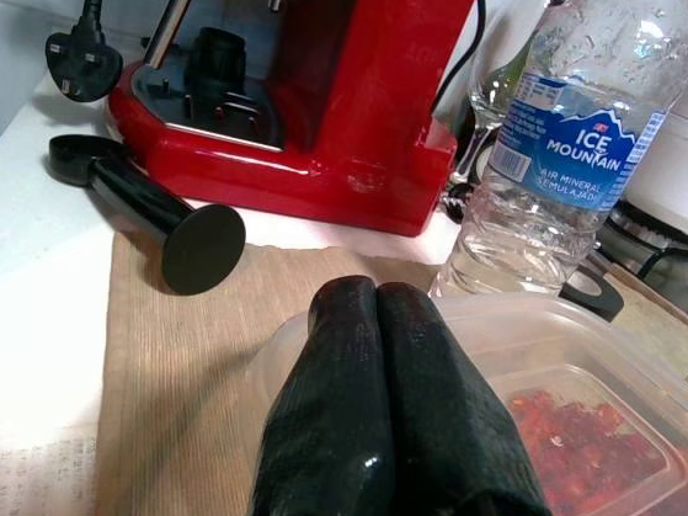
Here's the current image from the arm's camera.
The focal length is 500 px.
### how far away is the spot at (139, 137) from the camera in this shot
1: 40.9 inches
2: 12.2 inches
3: 22.3 inches
4: 75.1 inches
2: 12.2 inches

### Depth check: is the spot at (560, 124) in front of the spot at (5, 59) from the camera's point of view?
1: No
2: Yes
2: Yes

### Next, the distance between the spot at (16, 418) and the spot at (143, 324).
1: 2.4 inches
2: 5.1 inches
3: 10.9 inches
1: 2.4 inches

### Compare the spot at (16, 418) with the spot at (143, 324): which one is closer to the camera?
1: the spot at (16, 418)
2: the spot at (143, 324)
1: the spot at (16, 418)

### From where this photo was taken, how far away is the spot at (617, 166)?
1: 8.5 inches
2: 4.4 inches
1: 8.5 inches

### Estimate how far from the lens the spot at (645, 395) is.
1: 5.4 inches
2: 3.5 inches
3: 2.3 inches
4: 8.2 inches
4: 8.2 inches

### Distance between the spot at (560, 124) and the spot at (645, 395) please
1: 4.6 inches
2: 2.1 inches
1: 4.6 inches

